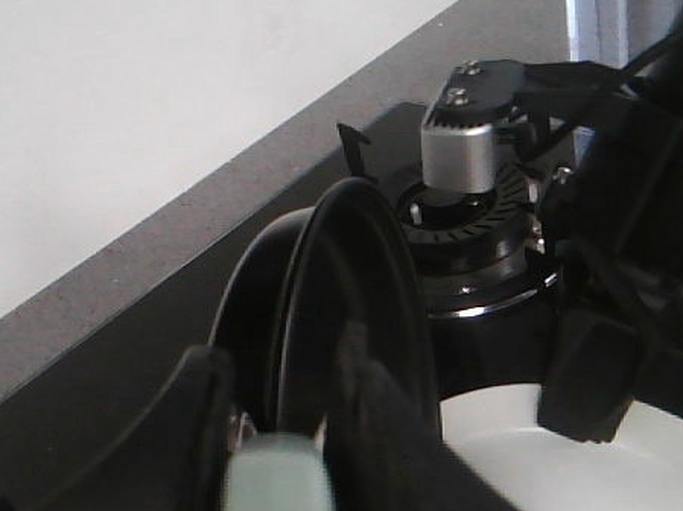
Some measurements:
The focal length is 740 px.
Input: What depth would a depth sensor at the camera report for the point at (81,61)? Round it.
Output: 0.58 m
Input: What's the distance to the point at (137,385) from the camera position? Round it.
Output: 0.50 m
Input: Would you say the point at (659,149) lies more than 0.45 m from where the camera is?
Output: no
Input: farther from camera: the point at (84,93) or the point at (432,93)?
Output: the point at (432,93)
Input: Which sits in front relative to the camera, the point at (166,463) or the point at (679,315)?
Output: the point at (166,463)
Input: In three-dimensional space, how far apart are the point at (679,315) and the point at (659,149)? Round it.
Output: 0.06 m
